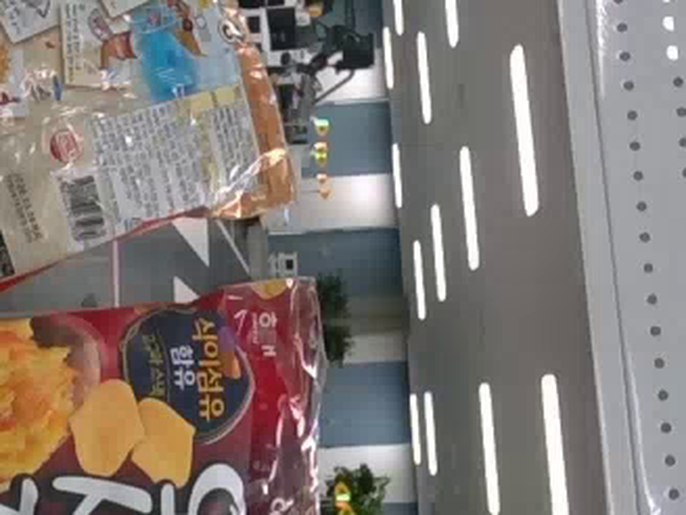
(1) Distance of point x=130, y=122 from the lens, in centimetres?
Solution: Somewhere near 38.4 centimetres.
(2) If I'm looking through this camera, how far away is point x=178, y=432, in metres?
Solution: About 0.370 metres.
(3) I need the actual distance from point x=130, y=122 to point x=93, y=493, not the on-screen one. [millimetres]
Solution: Around 171 millimetres, point to point.
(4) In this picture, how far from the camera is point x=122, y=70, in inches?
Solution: The camera is 15.0 inches from point x=122, y=70.
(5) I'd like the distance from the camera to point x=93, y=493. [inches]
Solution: 13.5 inches from the camera.
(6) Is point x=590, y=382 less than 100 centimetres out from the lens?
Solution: Yes
